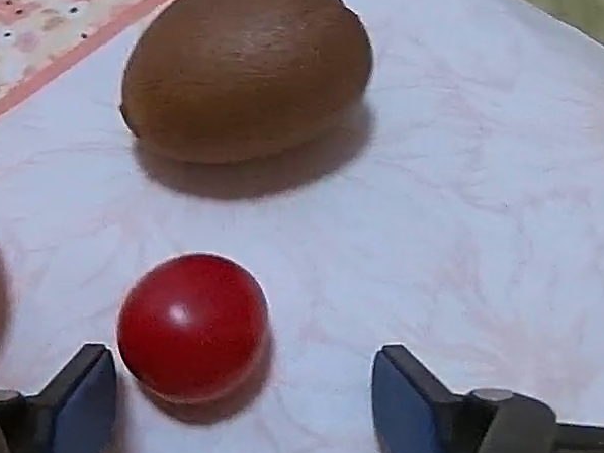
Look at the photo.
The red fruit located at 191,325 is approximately 3 cm in width.
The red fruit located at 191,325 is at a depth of 15 cm.
